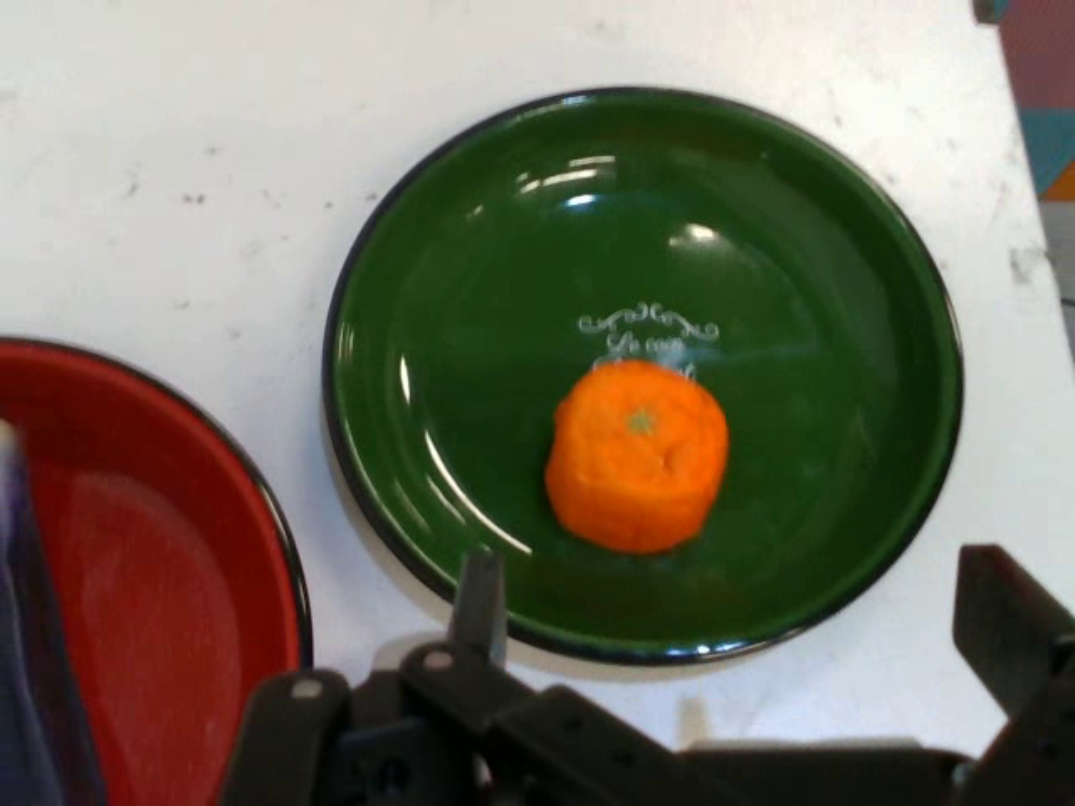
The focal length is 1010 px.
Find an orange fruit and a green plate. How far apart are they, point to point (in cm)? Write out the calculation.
Orange fruit: pixel (639, 454), depth ≈ 32.6 cm
Green plate: pixel (805, 234), depth ≈ 40.1 cm
Offset in the image plane ≈ 11.0 cm
Depth offset = 40.1 - 32.6 = 7.5 cm
Total distance = sqrt(offset in the image plane^2 + depth offset^2) = sqrt(11.0^2 + 7.5^2) = 13.3 cm
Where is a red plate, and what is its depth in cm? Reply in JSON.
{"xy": [152, 623], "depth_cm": 35.1}
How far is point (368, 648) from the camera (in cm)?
35.1
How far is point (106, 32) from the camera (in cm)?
45.3
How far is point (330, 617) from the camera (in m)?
0.355
